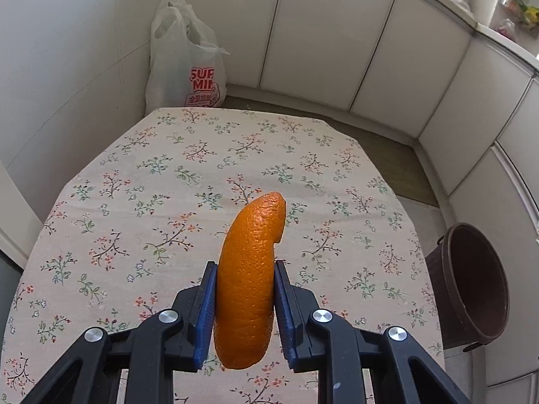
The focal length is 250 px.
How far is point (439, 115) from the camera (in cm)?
80.4
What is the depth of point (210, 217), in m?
0.331
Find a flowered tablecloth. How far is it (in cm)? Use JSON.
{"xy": [153, 224], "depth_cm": 31.1}
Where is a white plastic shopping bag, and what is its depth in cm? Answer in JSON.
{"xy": [185, 66], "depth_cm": 68.4}
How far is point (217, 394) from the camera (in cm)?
20.1
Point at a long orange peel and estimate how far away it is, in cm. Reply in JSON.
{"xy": [248, 277], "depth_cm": 10.3}
